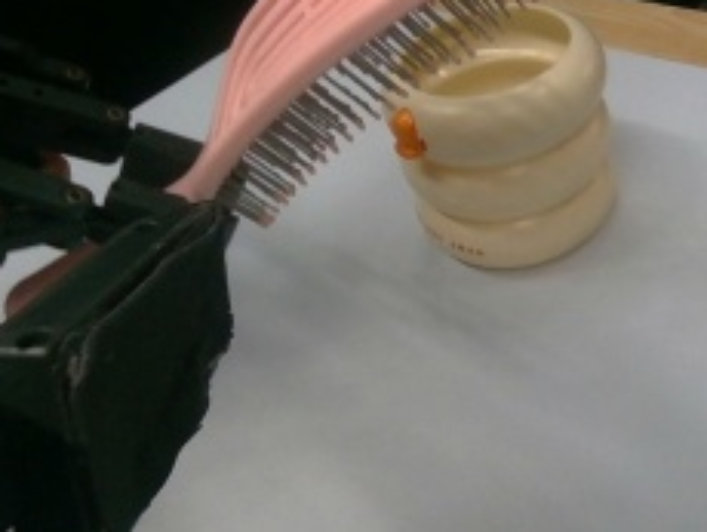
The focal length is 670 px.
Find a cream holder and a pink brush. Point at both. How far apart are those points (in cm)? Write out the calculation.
Cream holder: pixel (499, 124), depth ~ 26.6 cm
Pink brush: pixel (324, 53), depth ~ 16.5 cm
Offset across the image ~ 5.2 cm
Depth offset = 26.6 - 16.5 = 10.1 cm
Straight-line distance = sqrt(offset across the image**2 + depth offset**2) = sqrt(5.2**2 + 10.1**2) = 11.4 cm
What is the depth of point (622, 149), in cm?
37.4
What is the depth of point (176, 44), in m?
1.11
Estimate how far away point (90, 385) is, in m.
0.06
